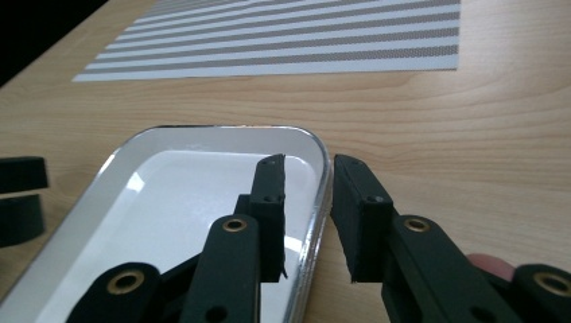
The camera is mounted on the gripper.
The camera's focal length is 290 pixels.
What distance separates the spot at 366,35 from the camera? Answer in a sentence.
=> Along the camera's viewing axis, the spot at 366,35 is 24.7 centimeters out.
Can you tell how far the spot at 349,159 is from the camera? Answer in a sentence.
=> Relative to the camera, the spot at 349,159 sits at a depth of 9.8 centimeters.
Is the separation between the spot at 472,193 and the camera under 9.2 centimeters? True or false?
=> false
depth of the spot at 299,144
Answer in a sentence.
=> The spot at 299,144 sits 16.6 centimeters from the camera.
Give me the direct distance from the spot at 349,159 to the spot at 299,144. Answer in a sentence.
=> The direct distance between the spot at 349,159 and the spot at 299,144 works out to 7.0 centimeters.
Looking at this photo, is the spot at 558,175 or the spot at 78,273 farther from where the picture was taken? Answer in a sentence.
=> Comparing the spot at 558,175 with the spot at 78,273, the object at greater depth is the spot at 78,273.
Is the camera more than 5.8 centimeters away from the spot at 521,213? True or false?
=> true
